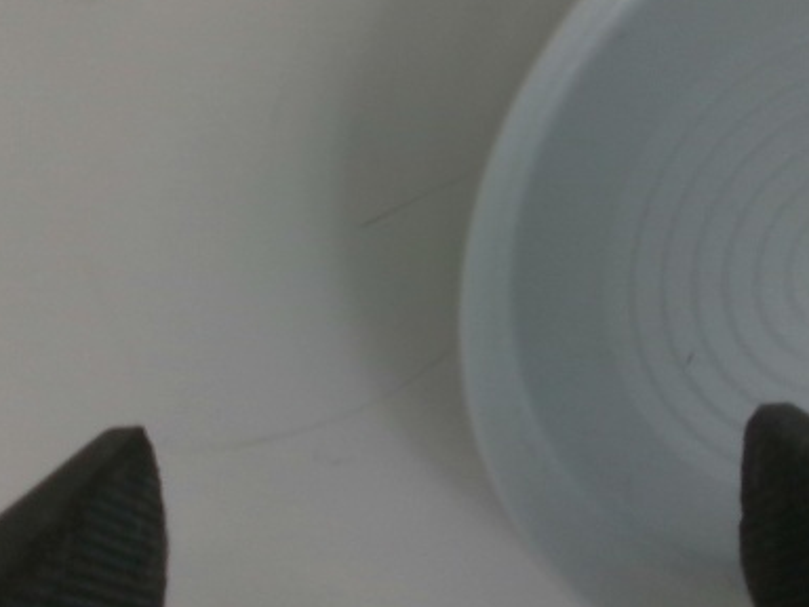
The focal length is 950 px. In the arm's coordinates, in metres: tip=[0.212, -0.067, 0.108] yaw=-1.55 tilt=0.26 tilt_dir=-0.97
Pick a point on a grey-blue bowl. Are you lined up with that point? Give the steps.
Grey-blue bowl: at (807, 228)
Spot straight below the gripper: (364, 319)
Error right in the picture ≈ 0.092 m
Error up in the picture ≈ 0.014 m
Picture right, in the arm's axes = (cos(yaw), sin(yaw)) = (cos(-1.55), sin(-1.55)) = (0.021, -1.000)
Picture up, in the arm's axes = (-sin(yaw), cos(yaw)) = (1.000, 0.021)
Move = error right × picture right + error up × picture up = 0.092 × (0.021, -1.000) + 0.014 × (1.000, 0.021) = (0.016, -0.092) m
New position = tip + move = (0.212, -0.067) + (0.016, -0.092) = (0.228, -0.159) m
Distance to move = √(0.016² + (-0.092)²) = 0.093 m
Lined up (within 0.02 m)? 0.093 ≥ 0.02, so no
